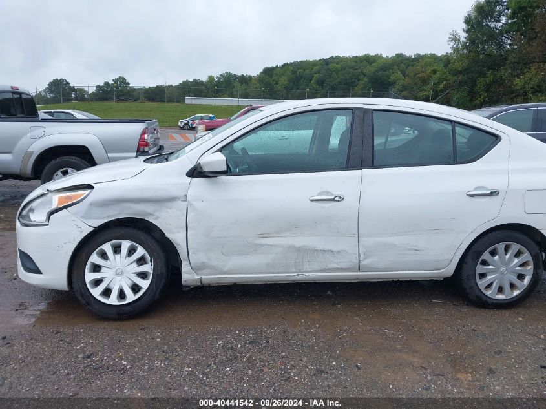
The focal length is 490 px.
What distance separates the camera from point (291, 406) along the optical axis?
9.14 ft

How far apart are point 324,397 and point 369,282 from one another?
1994mm

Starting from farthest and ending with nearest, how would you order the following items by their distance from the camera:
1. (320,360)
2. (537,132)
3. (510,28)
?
(510,28) > (537,132) > (320,360)

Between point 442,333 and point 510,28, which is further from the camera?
point 510,28

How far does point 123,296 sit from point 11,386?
1.01 meters

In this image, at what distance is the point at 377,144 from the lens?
3938 mm

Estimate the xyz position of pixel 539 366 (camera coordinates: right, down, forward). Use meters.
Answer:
(1.74, 1.06, 3.20)

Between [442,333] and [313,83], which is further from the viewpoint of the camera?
[313,83]

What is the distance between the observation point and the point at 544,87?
82.5 ft

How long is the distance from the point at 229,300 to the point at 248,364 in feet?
3.60

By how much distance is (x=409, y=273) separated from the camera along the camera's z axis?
3973 mm

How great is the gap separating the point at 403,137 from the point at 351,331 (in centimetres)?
161

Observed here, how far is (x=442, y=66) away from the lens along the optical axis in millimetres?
37406

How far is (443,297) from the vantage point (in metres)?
4.34

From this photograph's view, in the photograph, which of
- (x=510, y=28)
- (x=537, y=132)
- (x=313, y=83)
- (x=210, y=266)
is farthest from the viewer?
(x=313, y=83)

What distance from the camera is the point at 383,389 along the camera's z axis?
2934mm

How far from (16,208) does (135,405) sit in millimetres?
6305

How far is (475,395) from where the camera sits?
2.88 meters

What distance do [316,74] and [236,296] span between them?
51650 mm

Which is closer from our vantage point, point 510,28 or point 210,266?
point 210,266

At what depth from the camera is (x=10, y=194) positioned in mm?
9281

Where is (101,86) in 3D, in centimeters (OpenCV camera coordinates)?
(-1869, -1284, 5331)

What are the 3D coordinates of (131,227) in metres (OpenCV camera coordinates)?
(-1.10, 0.18, 3.80)
